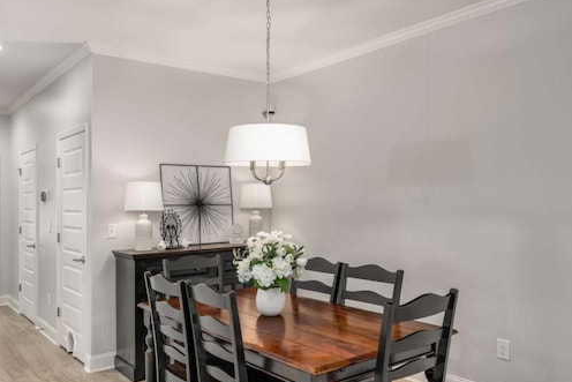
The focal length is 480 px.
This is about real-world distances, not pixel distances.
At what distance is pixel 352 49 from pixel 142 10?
1771 millimetres

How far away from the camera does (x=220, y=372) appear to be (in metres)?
2.05

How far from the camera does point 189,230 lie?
4437 millimetres

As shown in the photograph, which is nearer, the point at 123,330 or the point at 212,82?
the point at 123,330

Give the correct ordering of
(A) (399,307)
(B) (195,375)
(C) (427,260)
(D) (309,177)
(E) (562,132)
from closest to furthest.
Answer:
(A) (399,307)
(B) (195,375)
(E) (562,132)
(C) (427,260)
(D) (309,177)

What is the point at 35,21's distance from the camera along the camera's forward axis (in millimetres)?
3436

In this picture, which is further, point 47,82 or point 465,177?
point 47,82

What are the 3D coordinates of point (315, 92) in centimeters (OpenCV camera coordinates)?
(28, -93, 461)

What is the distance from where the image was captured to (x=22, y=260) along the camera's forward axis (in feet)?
19.7

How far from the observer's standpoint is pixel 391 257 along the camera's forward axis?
151 inches

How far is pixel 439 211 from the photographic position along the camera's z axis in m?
3.52

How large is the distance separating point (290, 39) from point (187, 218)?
1819 millimetres

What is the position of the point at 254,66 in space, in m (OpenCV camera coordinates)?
(-0.31, -1.21, 4.72)

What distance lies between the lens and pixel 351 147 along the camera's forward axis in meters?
4.23

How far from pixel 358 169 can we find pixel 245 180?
1.30 meters

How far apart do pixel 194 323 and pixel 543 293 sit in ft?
6.97

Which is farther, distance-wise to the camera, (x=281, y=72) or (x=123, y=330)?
(x=281, y=72)

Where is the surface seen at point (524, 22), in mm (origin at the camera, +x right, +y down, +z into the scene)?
(1500, -1062, 3091)

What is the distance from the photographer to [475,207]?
3305 millimetres

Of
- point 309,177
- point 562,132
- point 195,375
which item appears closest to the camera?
point 195,375

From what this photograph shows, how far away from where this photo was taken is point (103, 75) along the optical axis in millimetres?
3953

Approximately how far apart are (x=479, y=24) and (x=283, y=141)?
181cm

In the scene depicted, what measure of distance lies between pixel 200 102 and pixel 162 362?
269 cm
